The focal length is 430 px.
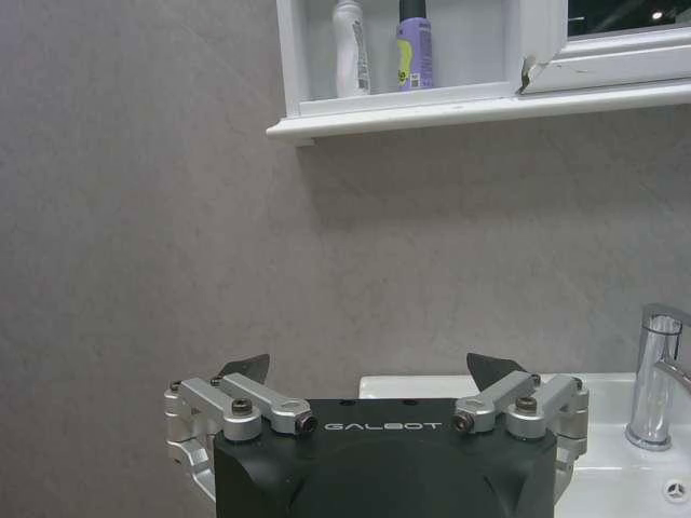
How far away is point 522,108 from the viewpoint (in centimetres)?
44.6

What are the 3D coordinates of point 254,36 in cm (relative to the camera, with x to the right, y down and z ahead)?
(-12.8, -31.4, 58.2)

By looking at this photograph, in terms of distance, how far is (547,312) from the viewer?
23.87 inches

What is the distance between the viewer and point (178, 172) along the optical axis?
0.63 metres

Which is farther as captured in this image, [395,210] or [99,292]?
[99,292]

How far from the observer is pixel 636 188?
56.5cm

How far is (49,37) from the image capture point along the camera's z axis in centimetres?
61.9

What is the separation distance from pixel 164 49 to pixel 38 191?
0.30 m

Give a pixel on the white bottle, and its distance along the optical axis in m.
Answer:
[348, 49], 0.514 m

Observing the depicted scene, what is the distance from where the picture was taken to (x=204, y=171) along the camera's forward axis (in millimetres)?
626

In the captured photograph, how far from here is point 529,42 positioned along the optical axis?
44.3cm

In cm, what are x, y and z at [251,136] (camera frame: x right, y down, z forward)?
(-13.7, -18.3, 60.7)

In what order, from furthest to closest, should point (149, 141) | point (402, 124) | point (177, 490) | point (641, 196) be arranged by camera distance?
point (177, 490)
point (149, 141)
point (641, 196)
point (402, 124)

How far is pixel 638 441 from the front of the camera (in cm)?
55.0

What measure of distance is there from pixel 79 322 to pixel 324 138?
505mm

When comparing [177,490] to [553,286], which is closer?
[553,286]

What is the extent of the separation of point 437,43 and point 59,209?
617 mm

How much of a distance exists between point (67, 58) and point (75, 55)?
0.52 inches
